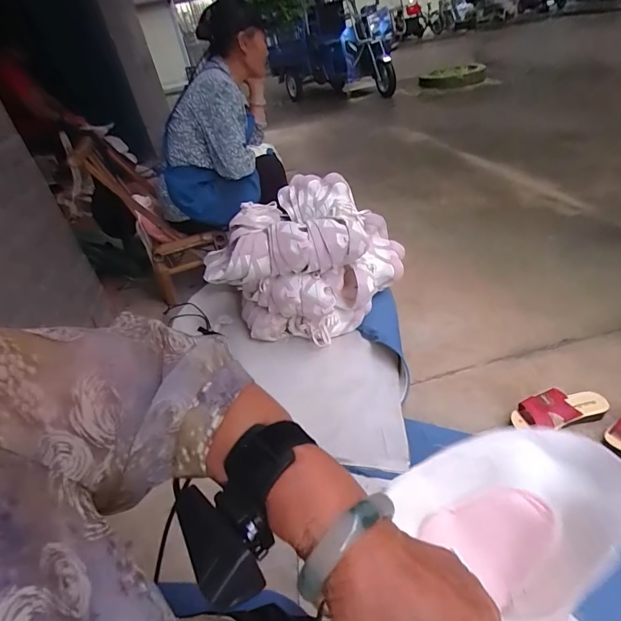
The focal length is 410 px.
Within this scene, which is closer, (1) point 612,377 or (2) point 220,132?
(1) point 612,377

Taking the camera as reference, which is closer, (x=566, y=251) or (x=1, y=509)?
(x=1, y=509)

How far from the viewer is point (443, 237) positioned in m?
1.754

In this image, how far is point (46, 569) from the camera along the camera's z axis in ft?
0.532

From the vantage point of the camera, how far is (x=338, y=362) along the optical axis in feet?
3.929

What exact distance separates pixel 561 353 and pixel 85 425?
3.917ft

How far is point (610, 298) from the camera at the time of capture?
145.4 cm

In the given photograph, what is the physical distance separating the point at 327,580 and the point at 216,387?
0.413 ft

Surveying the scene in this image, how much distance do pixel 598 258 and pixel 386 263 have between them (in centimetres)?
96.4

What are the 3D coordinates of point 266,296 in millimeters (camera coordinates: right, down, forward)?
(-125, -41, 1151)

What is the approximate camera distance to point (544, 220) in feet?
5.676

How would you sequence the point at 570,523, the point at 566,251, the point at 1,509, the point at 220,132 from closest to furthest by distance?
the point at 1,509 → the point at 570,523 → the point at 220,132 → the point at 566,251

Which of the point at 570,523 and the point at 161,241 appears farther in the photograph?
the point at 161,241

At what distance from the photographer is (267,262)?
1.091m

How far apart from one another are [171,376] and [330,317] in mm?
962

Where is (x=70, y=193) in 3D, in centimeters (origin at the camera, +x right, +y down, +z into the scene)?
(-138.3, -67.5, 235.1)

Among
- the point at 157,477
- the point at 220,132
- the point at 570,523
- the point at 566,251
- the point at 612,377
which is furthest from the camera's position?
the point at 566,251

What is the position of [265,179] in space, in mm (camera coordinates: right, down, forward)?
(-169, -492, 1515)

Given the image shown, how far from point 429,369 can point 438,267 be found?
762 mm

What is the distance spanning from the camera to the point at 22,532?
0.529 feet

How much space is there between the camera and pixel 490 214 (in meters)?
1.799

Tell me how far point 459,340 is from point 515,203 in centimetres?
99.7

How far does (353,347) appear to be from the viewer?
3.931 feet
